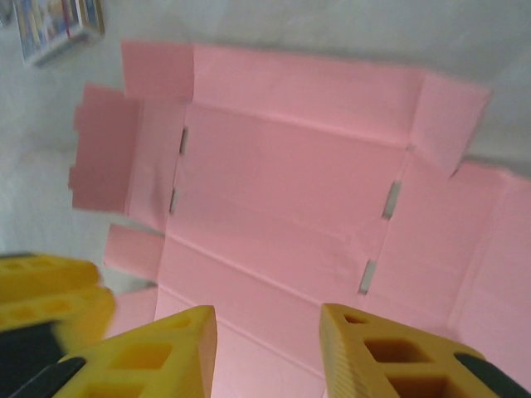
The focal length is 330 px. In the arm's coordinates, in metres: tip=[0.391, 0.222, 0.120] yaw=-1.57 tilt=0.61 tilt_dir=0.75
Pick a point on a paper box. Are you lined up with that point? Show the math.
Paper box: pixel (264, 157)
Spot straight below the gripper: (346, 256)
Offset right in the image ≈ -0.051 m
Offset up in the image ≈ 0.059 m
Image right, in the arm's axes = (cos(yaw), sin(yaw)) = (cos(-1.57), sin(-1.57)) = (0.001, -1.000)
Image up, in the arm's axes = (-sin(yaw), cos(yaw)) = (1.000, 0.001)
Move = offset right × image right + offset up × image up = -0.051 × (0.001, -1.000) + 0.059 × (1.000, 0.001) = (0.059, 0.051) m
Goal = tip + move = (0.391, 0.222) + (0.059, 0.051) = (0.450, 0.273) m
Distance to move = √(0.059² + 0.051²) = 0.078 m
Lined up (within 0.02 m)? 0.078 ≥ 0.02, so no
